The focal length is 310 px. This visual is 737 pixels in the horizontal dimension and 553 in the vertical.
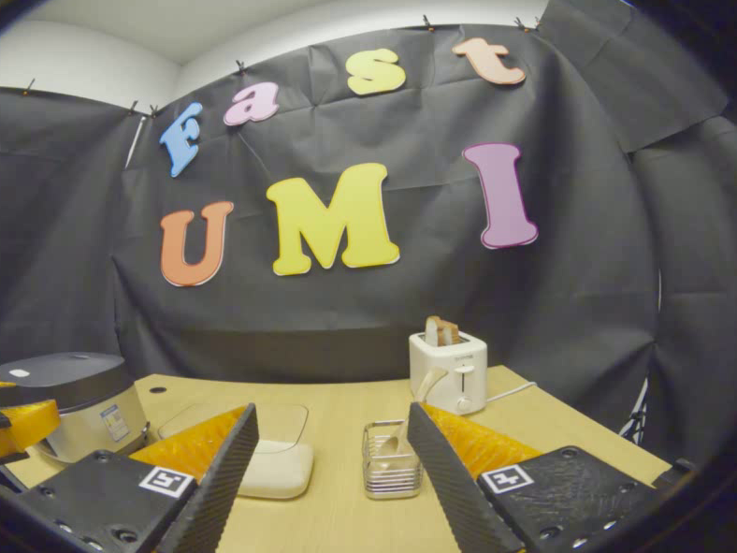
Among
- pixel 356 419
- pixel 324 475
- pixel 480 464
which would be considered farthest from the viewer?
pixel 356 419

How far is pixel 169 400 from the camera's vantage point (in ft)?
2.059

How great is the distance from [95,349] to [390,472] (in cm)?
119.7

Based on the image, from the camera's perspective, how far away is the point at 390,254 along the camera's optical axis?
76.4 cm

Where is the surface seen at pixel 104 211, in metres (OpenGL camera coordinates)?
(-1.075, 0.340, -0.902)

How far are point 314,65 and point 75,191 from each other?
1.097m

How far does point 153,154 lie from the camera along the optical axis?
1.006 m

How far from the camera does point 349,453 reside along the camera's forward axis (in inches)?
16.26

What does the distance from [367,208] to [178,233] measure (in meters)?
0.662

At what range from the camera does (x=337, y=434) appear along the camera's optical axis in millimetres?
484

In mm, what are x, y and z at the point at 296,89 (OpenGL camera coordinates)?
(-226, 771, -897)

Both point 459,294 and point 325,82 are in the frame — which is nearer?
point 459,294

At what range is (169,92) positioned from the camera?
1.220 metres

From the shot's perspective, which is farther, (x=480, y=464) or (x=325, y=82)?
(x=325, y=82)

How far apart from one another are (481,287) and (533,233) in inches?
8.10

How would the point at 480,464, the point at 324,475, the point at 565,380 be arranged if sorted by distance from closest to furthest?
the point at 480,464 → the point at 324,475 → the point at 565,380

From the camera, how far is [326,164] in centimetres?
83.3

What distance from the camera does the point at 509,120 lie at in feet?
2.271

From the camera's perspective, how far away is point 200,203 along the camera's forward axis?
0.915m

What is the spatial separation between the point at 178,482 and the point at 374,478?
0.333m

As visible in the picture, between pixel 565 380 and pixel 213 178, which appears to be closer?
pixel 565 380

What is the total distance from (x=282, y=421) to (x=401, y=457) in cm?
33.6

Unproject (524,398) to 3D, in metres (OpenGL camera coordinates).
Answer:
(0.335, -0.274, -0.537)
